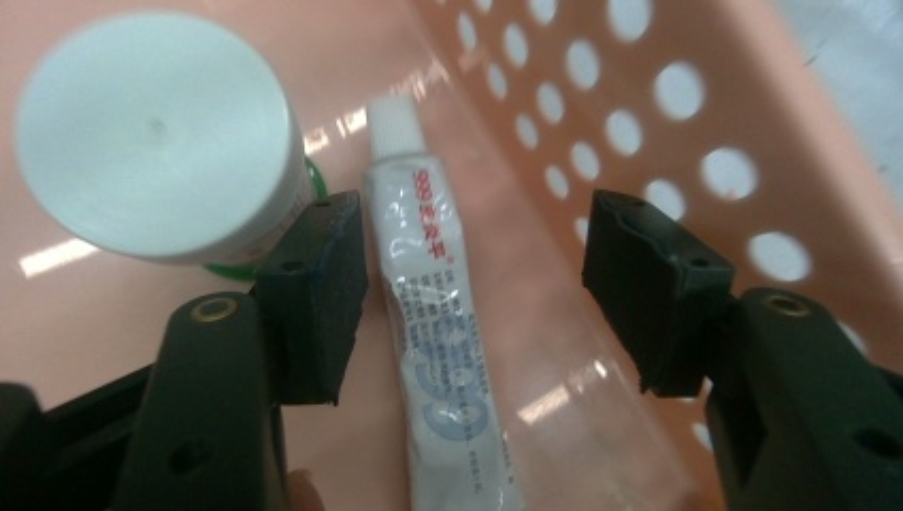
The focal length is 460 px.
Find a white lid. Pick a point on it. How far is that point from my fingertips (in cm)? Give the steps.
Where the fingertips would meet: at (472, 235), depth: about 10.8 cm
White lid: at (397, 135), depth: about 11.5 cm
Forward = object depth - fingertip depth = 11.5 - 10.8 = 0.7 cm
Right of the fingertips: about -1.8 cm
Down from the fingertips: about -2.5 cm
Distance = sqrt(forward^2 + right^2 + down^2) = sqrt(0.7^2 + (-1.8)^2 + (-2.5)^2) = 3.2 cm
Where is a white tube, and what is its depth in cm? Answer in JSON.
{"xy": [463, 477], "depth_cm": 11.4}
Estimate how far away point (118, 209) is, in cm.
7.1
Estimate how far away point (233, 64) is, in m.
0.075
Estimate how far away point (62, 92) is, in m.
0.071
